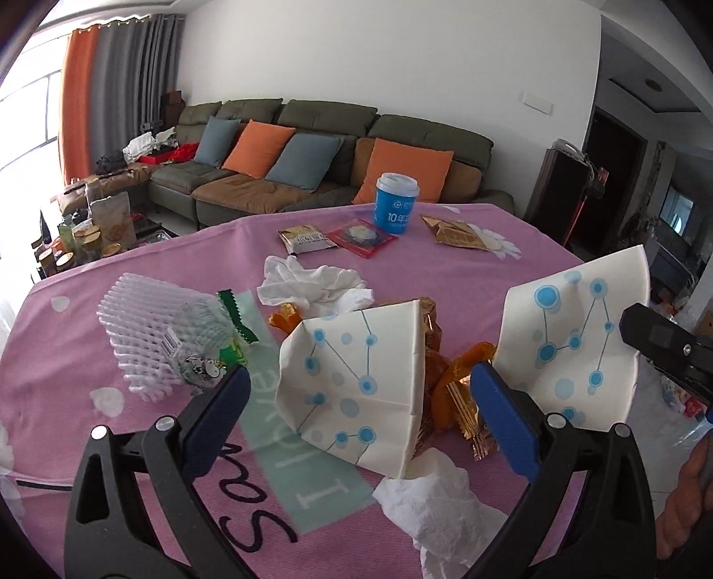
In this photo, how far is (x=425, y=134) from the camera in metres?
1.271

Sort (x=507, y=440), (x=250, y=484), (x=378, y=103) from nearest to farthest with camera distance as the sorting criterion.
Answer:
(x=507, y=440), (x=250, y=484), (x=378, y=103)

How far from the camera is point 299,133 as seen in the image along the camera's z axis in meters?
1.409

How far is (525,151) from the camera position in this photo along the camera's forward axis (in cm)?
121.8

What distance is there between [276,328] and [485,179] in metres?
1.591

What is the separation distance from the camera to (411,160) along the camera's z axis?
3.915ft

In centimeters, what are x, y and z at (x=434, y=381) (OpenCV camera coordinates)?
(4.4, 5.5, 14.9)

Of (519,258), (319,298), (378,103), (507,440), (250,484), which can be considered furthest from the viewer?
(378,103)

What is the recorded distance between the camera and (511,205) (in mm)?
1244

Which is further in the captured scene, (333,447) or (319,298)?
(319,298)

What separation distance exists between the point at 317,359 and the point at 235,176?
1692 millimetres

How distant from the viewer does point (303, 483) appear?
0.112 meters

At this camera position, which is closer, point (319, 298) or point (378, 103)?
point (319, 298)

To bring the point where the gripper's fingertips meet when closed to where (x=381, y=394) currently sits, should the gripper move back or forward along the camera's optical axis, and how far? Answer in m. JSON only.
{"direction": "back", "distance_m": 0.024}

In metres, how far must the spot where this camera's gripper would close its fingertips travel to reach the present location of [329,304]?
0.078

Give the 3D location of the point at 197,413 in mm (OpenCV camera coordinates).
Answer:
(-52, 40, 70)

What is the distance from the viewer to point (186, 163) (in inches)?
65.17

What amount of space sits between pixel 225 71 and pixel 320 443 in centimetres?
299.8

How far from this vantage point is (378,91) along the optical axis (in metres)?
1.405

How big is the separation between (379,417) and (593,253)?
2.158m

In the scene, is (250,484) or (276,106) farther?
(276,106)

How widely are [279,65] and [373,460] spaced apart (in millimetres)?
2418

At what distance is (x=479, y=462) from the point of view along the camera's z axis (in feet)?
0.430

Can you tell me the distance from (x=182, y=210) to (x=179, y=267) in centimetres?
160.8

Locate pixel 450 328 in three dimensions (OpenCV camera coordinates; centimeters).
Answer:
(7.9, 3.5, 22.8)

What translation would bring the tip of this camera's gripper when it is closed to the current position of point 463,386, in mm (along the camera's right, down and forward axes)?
(60, 22, 12)

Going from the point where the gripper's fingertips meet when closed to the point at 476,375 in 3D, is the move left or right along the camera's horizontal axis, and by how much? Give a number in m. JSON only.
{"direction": "right", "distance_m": 0.047}
